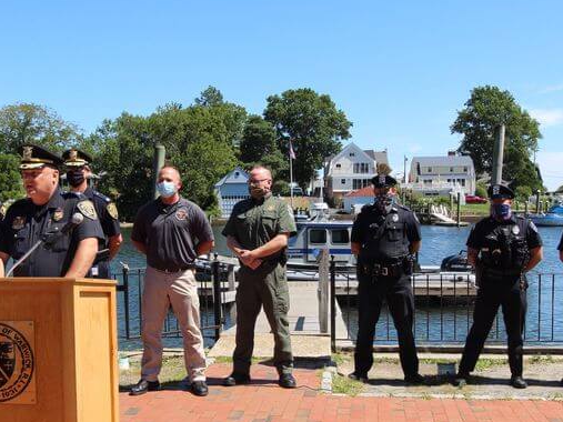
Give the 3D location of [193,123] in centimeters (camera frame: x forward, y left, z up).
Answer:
(7333, 941, 926)

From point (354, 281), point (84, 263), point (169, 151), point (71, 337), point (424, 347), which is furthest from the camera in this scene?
point (169, 151)

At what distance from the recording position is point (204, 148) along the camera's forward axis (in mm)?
72900

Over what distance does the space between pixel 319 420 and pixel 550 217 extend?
79.0 metres

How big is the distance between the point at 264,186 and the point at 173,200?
0.86 meters

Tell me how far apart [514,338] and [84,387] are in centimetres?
456

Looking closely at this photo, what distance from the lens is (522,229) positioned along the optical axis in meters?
6.72

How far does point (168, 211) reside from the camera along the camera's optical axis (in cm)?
617

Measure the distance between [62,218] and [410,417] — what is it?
3100 millimetres

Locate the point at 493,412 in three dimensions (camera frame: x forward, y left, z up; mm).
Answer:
(5606, -1717, -1639)

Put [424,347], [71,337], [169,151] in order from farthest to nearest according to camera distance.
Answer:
[169,151] > [424,347] > [71,337]

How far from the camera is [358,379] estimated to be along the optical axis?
673 centimetres

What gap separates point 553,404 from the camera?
585 cm

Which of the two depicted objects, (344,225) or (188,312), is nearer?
(188,312)

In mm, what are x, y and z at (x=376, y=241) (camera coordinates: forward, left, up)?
(6655, -913, -298)

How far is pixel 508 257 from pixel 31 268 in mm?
4381

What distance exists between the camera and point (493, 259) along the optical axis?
6.64 m

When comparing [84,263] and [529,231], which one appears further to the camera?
[529,231]

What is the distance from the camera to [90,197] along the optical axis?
596cm

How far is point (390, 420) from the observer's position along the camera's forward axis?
17.6ft

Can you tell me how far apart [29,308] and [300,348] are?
481 cm

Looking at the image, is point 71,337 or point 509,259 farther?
point 509,259

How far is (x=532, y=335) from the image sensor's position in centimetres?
1652
